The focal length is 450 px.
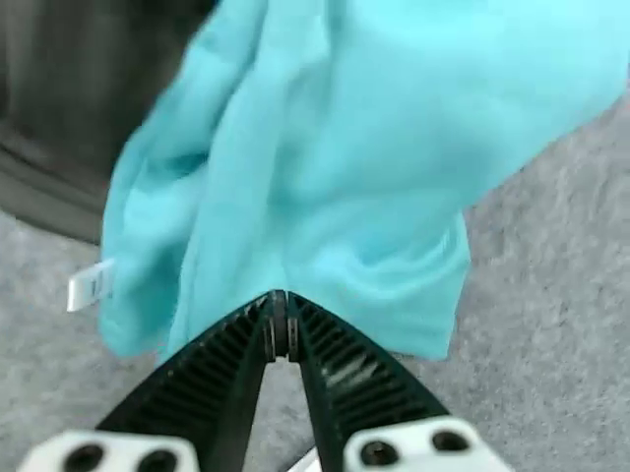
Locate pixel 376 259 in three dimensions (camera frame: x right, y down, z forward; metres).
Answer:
(0.028, 0.011, 0.172)

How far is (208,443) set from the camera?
7.8cm

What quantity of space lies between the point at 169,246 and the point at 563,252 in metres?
0.17

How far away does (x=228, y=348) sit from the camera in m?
0.11

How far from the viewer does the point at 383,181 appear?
16.2cm

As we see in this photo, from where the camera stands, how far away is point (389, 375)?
9.5 cm

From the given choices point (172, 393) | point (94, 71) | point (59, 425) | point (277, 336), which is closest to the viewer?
point (172, 393)

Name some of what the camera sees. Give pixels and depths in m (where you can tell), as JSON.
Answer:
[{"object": "white label", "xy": [92, 287], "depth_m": 0.162}, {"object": "teal shirt", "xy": [345, 147]}]

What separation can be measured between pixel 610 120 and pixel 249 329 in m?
0.17

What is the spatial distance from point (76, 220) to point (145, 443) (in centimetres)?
11.5

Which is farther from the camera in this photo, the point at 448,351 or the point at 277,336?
the point at 448,351

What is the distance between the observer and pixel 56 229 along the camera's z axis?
0.17 m

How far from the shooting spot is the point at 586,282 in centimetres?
20.4

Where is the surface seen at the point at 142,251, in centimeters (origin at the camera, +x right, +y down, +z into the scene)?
(-5.9, 0.7, 16.4)

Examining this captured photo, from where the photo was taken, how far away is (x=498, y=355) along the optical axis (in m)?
0.21

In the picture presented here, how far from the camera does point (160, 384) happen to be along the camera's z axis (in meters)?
0.09

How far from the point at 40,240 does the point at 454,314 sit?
0.550 feet

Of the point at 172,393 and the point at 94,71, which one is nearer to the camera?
the point at 172,393
